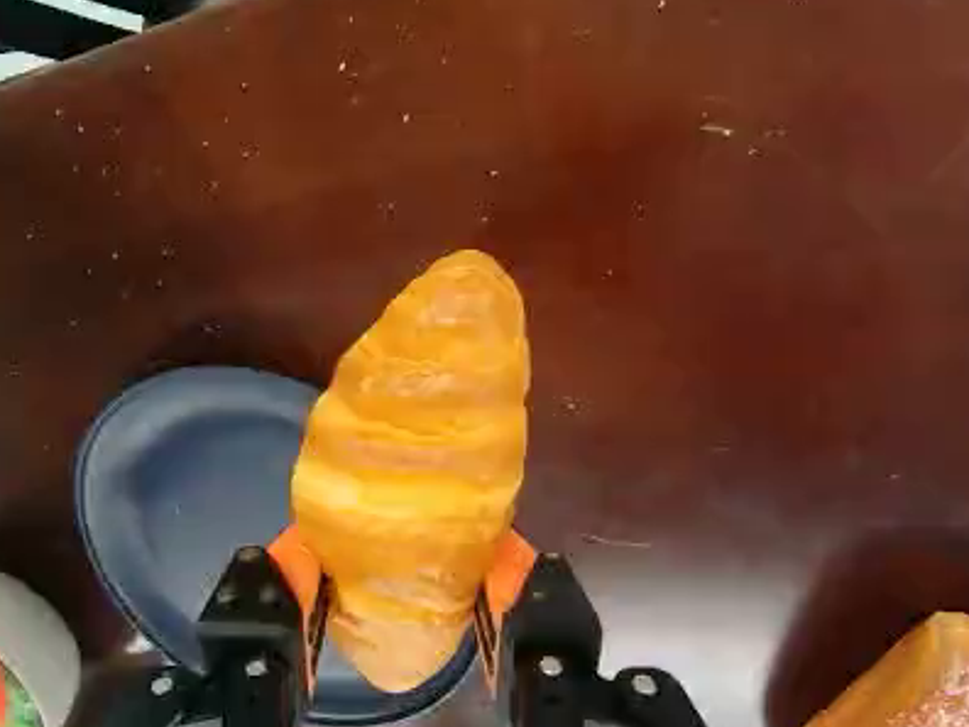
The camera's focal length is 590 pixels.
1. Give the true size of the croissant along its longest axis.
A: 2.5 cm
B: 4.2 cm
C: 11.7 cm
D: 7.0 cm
C
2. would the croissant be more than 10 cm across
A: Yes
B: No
B
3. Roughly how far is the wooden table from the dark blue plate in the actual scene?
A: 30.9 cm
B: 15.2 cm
A
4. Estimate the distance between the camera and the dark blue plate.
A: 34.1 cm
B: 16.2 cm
A
